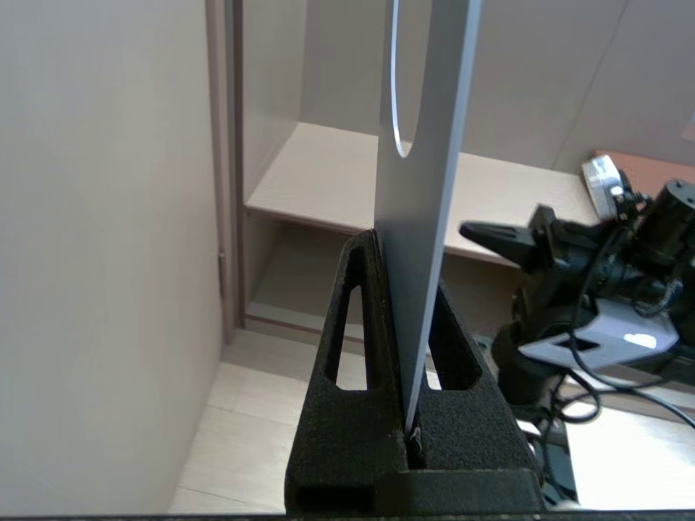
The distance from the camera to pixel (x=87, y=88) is forty-seven centimetres.
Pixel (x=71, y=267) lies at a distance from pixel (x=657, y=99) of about one hundred forty centimetres.
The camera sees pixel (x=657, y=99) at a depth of one hundred twenty-four centimetres.
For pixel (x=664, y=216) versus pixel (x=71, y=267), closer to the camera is pixel (x=664, y=216).
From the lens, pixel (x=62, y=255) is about forty-eight centimetres away.
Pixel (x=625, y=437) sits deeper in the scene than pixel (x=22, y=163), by eighty centimetres.
